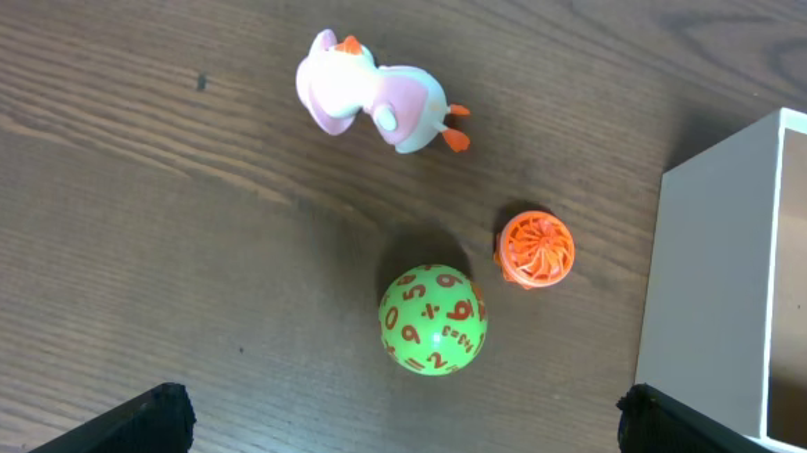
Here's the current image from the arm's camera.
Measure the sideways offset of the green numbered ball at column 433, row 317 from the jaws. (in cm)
right by 1.9 cm
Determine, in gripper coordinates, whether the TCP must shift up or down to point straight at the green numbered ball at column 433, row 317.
down
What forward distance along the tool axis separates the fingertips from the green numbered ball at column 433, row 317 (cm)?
about 13.3 cm
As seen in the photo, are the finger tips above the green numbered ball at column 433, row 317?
no
